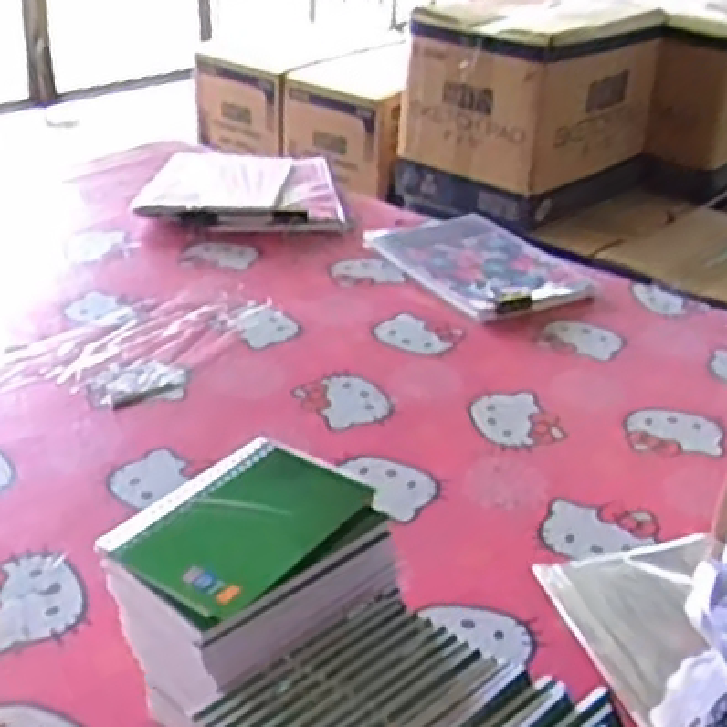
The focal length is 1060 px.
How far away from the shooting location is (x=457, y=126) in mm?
2094

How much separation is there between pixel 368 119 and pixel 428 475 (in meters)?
1.664

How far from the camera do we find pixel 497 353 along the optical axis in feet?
3.161

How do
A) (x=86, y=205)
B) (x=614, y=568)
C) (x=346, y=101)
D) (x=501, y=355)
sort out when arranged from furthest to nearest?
(x=346, y=101), (x=86, y=205), (x=501, y=355), (x=614, y=568)

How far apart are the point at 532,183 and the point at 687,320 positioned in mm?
999

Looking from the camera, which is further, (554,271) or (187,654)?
(554,271)

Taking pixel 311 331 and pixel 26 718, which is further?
pixel 311 331

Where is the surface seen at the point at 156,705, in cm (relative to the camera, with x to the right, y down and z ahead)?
(-11.0, 18.1, 56.7)

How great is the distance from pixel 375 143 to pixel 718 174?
0.739 meters

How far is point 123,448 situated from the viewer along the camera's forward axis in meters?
0.809

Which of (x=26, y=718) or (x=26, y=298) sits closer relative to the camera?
(x=26, y=718)

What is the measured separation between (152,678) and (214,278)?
582 millimetres

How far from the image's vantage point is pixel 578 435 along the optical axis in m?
0.853

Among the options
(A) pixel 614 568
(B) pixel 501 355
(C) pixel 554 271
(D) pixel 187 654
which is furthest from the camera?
(C) pixel 554 271

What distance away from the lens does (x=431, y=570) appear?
2.376 ft

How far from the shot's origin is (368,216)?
1.237m

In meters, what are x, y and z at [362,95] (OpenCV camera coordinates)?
(-0.002, -0.585, 2.311)

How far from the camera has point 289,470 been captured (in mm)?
616

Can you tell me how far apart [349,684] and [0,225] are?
82.8cm

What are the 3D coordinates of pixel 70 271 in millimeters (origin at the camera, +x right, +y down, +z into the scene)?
(-295, -93, 1070)

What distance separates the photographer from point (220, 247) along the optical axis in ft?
3.775

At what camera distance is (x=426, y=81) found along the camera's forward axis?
209.4 centimetres

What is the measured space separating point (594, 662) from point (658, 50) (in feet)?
5.914
